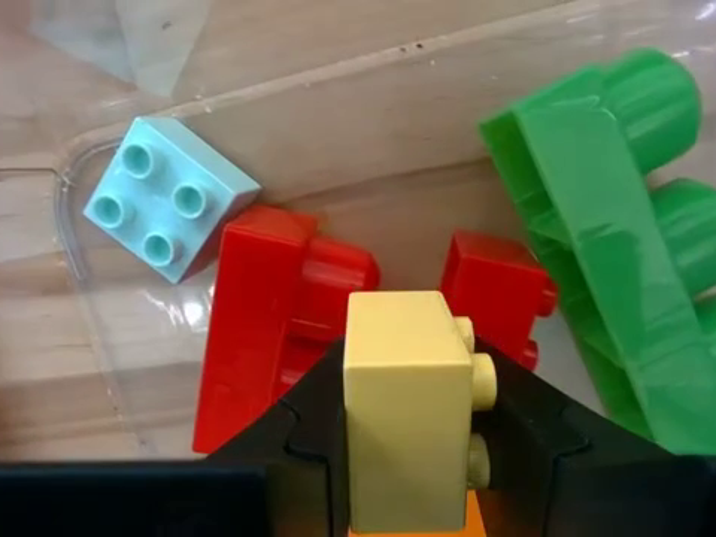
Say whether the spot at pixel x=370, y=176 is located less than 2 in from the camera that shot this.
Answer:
no
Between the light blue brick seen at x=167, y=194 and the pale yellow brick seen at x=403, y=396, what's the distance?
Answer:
about 3.4 in
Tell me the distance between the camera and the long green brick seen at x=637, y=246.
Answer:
about 4.0 in
